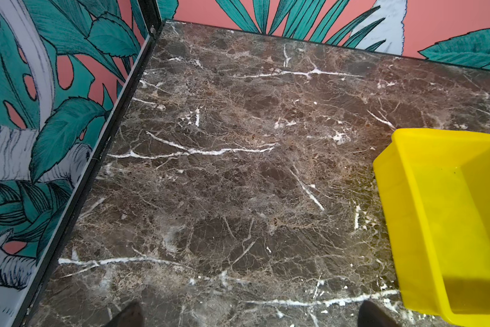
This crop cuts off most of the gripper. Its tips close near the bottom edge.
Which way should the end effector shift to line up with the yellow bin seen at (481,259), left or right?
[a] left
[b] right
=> [b] right
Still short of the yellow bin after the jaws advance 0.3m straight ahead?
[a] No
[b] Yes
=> [a] No
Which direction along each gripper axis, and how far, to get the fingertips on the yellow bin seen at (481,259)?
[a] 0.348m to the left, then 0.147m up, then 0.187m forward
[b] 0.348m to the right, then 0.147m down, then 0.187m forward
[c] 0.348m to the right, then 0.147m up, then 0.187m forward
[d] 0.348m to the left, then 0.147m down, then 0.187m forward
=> [b] 0.348m to the right, then 0.147m down, then 0.187m forward
